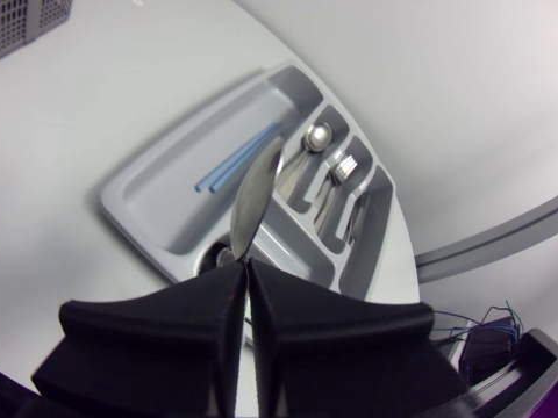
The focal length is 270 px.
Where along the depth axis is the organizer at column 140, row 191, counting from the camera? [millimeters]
Around 209 mm

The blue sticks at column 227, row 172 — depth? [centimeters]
Around 27.9 cm

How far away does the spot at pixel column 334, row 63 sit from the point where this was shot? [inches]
Around 21.0 in

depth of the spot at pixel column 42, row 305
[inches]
Around 5.0 in

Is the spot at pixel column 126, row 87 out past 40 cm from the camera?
Nope

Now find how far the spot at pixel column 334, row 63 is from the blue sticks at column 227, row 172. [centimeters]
Around 43.2 cm

